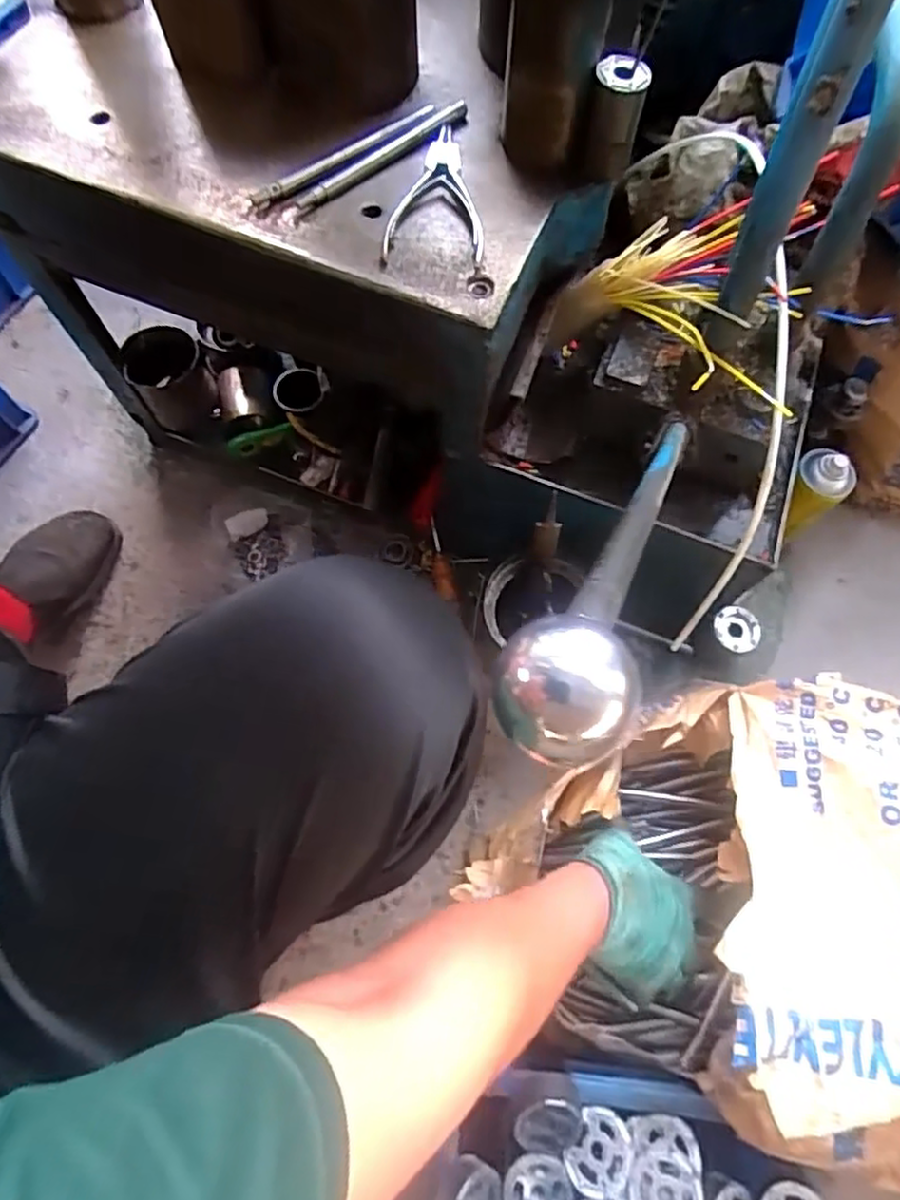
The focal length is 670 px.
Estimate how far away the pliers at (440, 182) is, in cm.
49.8
